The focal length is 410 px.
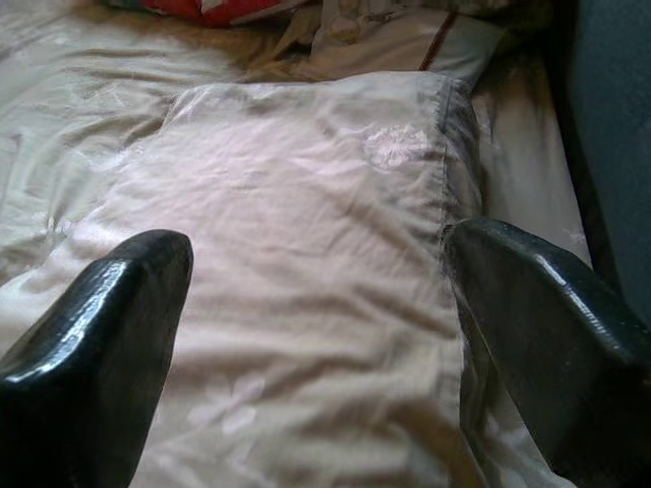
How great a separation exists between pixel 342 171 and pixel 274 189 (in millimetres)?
62

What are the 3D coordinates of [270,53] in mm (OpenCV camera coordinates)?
(-99, -352, 769)

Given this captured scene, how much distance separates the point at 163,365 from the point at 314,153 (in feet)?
1.056

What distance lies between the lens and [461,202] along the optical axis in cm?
34.7

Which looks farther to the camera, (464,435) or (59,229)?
(59,229)

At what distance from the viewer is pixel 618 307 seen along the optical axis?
0.061 meters

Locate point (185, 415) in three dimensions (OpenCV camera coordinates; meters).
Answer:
(-0.078, 0.101, 0.231)

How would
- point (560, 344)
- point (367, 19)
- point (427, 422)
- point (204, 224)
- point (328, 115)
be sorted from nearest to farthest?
point (560, 344)
point (427, 422)
point (204, 224)
point (328, 115)
point (367, 19)

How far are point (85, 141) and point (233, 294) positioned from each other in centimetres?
51.2

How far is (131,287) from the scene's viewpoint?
6.9 centimetres

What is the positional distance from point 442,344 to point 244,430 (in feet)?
0.400

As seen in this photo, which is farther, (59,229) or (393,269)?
(59,229)

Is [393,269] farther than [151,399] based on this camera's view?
Yes

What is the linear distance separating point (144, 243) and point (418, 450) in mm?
179

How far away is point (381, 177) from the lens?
345 millimetres

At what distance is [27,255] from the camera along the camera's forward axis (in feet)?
1.567

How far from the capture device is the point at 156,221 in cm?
36.0

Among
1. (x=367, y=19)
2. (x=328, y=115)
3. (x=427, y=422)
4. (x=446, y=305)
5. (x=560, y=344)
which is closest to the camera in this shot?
(x=560, y=344)

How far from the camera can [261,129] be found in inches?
17.38

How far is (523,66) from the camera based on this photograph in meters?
0.664

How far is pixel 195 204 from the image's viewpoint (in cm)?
36.7

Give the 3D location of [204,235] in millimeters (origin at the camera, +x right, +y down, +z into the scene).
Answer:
(-97, -3, 335)

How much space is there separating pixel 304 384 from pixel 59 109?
2.400 ft
